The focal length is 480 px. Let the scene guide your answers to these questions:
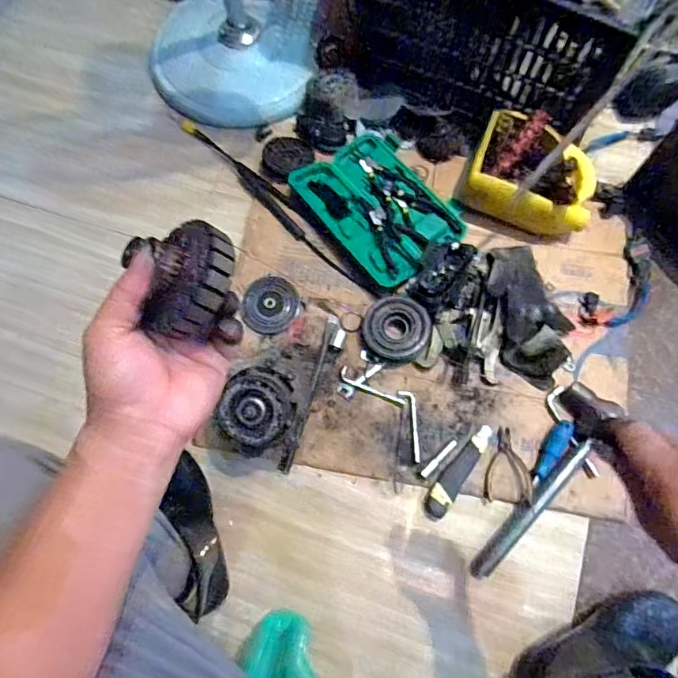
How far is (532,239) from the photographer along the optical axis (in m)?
0.896

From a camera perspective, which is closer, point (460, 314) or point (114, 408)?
point (114, 408)

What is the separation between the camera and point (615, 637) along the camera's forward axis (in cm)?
64.7

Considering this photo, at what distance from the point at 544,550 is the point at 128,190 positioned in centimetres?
102.6

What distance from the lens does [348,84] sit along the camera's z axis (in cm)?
96.8

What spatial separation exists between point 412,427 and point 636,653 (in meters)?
0.404

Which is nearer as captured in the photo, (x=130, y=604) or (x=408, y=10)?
(x=130, y=604)

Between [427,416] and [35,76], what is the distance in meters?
1.077

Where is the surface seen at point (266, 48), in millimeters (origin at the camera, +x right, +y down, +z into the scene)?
(-155, -624, 1041)

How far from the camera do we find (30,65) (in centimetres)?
103.9

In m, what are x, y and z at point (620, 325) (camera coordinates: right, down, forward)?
(0.481, -0.024, 0.827)

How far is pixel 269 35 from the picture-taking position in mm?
1048

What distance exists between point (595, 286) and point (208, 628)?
832mm

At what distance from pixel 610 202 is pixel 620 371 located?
0.315 metres

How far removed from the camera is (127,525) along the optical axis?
29.3cm

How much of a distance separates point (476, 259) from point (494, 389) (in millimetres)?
239

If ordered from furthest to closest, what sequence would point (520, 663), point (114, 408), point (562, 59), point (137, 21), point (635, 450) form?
point (137, 21)
point (562, 59)
point (520, 663)
point (635, 450)
point (114, 408)

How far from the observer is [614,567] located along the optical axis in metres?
0.738

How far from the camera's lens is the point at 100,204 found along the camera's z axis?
3.298 feet

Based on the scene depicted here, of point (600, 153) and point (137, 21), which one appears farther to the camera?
point (137, 21)

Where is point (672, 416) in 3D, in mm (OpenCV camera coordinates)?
(549, 128, 797)

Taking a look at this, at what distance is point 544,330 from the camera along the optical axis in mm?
794

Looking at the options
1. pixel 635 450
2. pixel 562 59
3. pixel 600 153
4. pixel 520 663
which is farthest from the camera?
pixel 600 153
